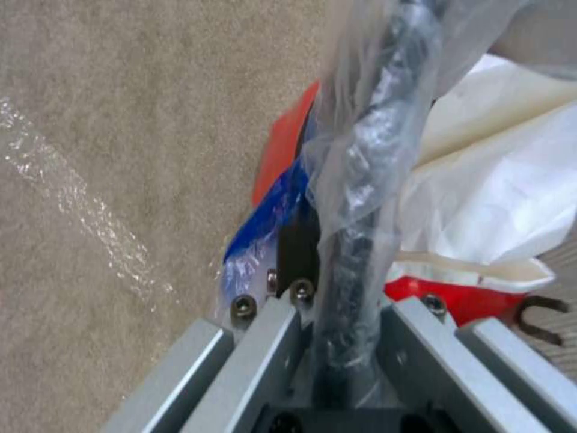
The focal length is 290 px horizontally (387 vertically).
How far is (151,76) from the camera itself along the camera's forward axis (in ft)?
1.418

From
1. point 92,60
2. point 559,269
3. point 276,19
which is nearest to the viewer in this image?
point 559,269

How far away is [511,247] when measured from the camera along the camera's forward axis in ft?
0.543

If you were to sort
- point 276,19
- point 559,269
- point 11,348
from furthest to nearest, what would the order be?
point 276,19, point 11,348, point 559,269

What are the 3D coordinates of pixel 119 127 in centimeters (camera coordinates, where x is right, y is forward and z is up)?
(-23.8, 41.1, 9.1)

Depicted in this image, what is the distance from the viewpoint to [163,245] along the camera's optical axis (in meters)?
0.417

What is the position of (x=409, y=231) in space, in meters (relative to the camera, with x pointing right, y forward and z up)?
(0.075, 0.181, -0.008)

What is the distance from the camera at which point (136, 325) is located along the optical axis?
1.297 ft

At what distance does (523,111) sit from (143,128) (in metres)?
0.431

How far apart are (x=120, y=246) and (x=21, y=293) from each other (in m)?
0.115

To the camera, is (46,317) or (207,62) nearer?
(46,317)

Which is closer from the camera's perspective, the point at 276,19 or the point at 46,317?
the point at 46,317

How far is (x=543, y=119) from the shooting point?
164mm

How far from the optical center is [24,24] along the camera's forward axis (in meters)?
0.386

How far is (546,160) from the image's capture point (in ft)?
0.538

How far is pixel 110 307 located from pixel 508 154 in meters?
0.441

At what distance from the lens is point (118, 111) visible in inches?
16.24

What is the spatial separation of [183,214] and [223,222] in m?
0.060

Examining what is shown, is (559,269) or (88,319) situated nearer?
(559,269)

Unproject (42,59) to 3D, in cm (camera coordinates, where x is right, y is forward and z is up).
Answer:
(-32.9, 38.8, 15.4)

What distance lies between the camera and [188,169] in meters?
0.438

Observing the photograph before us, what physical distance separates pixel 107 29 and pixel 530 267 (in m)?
0.522

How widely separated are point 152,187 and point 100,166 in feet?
0.227
